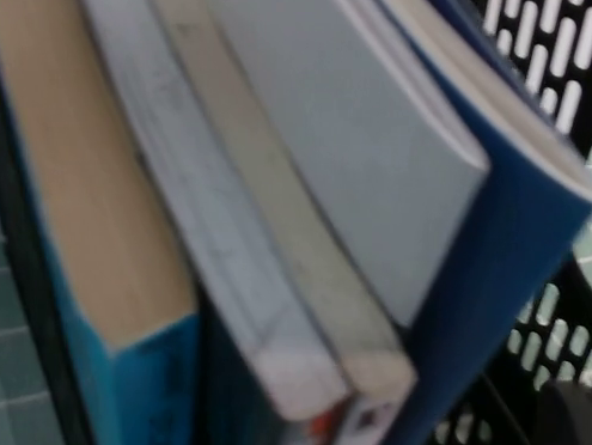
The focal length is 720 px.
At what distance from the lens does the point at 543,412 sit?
107 millimetres

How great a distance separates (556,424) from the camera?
0.100m

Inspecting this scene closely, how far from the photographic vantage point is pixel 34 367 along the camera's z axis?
36.0cm

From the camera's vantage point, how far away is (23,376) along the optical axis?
0.356 m

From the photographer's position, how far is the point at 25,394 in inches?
13.81
